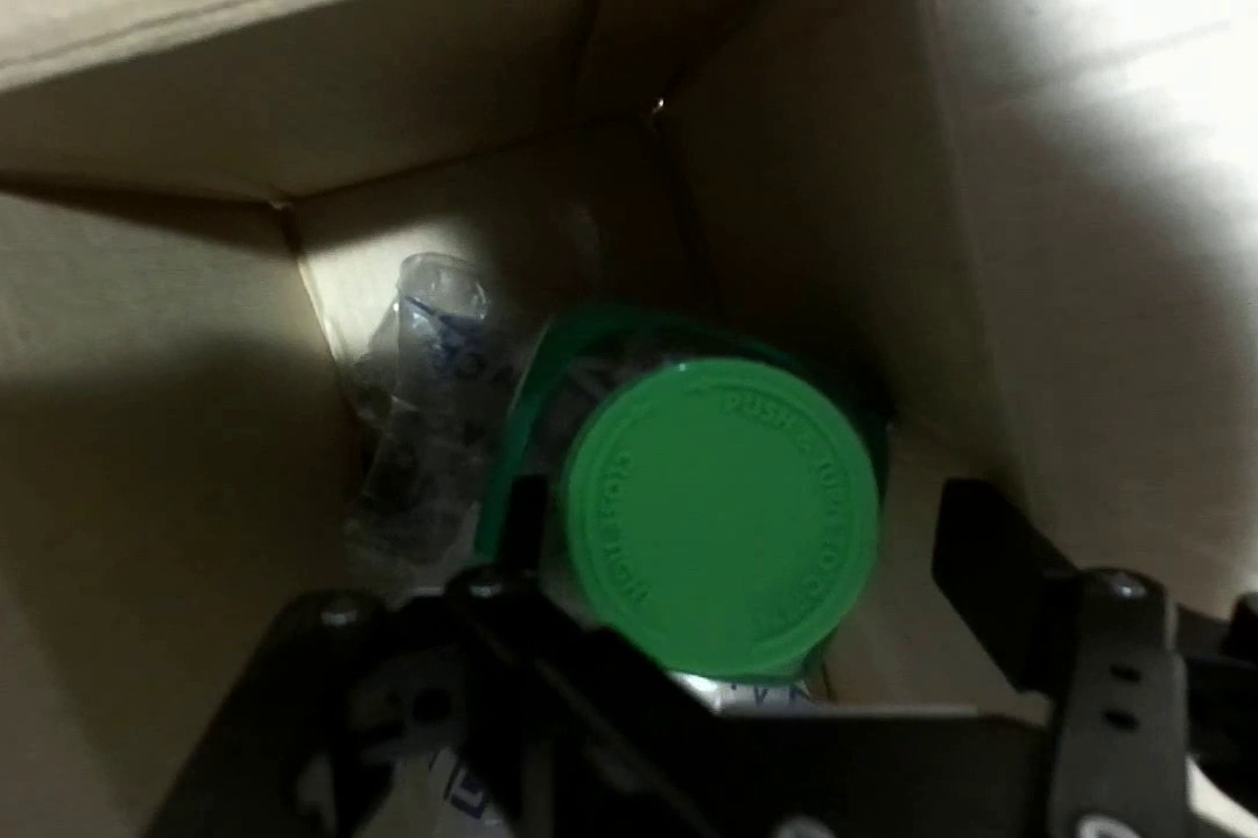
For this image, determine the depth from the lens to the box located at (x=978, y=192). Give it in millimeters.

About 135 millimeters.

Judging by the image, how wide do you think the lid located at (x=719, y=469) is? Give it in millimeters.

Around 55 millimeters, I'd say.

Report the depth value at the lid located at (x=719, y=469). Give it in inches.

Its depth is about 5.9 inches.

